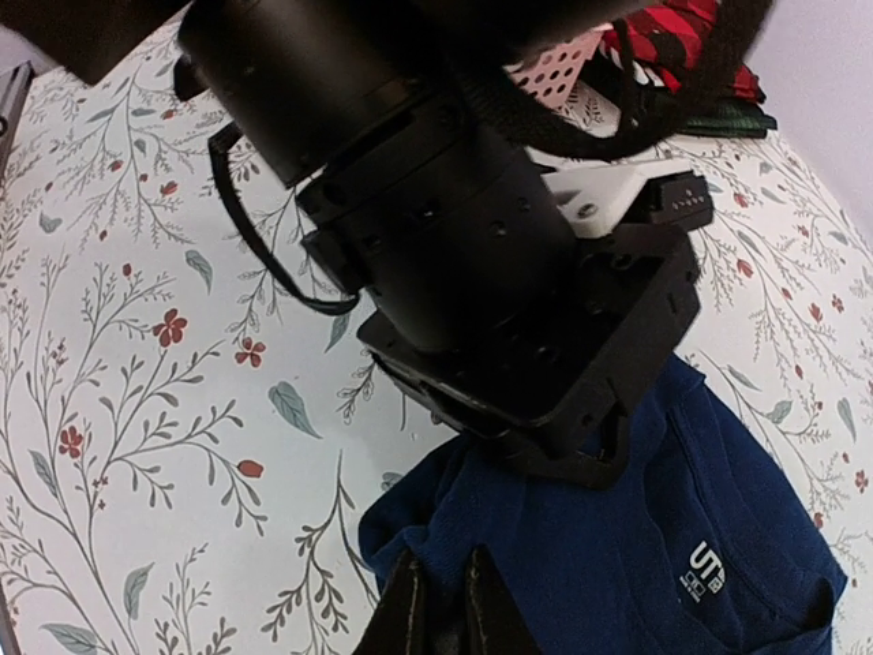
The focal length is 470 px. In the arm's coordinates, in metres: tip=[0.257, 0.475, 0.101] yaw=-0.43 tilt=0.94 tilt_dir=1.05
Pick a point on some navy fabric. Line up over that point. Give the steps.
Navy fabric: at (701, 556)
Where the gripper would land: (445, 562)
Offset right in the image ≈ 0.117 m
Offset up in the image ≈ -0.011 m
Image right, in the arm's axes = (cos(yaw), sin(yaw)) = (cos(-0.43), sin(-0.43)) = (0.909, -0.417)
Image up, in the arm's axes = (-sin(yaw), cos(yaw)) = (0.417, 0.909)
Move = offset right × image right + offset up × image up = 0.117 × (0.909, -0.417) + (-0.011) × (0.417, 0.909) = (0.102, -0.059) m
Target = tip + move = (0.257, 0.475) + (0.102, -0.059) = (0.359, 0.416) m
Length of the move = √(0.102² + (-0.059)²) = 0.118 m
Lined up before moving (within 0.02 m)? 0.118 ≥ 0.02, so no
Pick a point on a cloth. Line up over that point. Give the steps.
Cloth: at (669, 33)
Where the gripper would land: (445, 562)
Offset right in the image ≈ 0.178 m
Offset up in the image ≈ 0.316 m
Image right, in the arm's axes = (cos(yaw), sin(yaw)) = (cos(-0.43), sin(-0.43)) = (0.909, -0.417)
Image up, in the arm's axes = (-sin(yaw), cos(yaw)) = (0.417, 0.909)
Move = offset right × image right + offset up × image up = 0.178 × (0.909, -0.417) + 0.316 × (0.417, 0.909) = (0.294, 0.213) m
Target = tip + move = (0.257, 0.475) + (0.294, 0.213) = (0.551, 0.688) m
Length of the move = √(0.294² + 0.213²) = 0.363 m
Lined up before moving (within 0.02 m)? 0.363 ≥ 0.02, so no
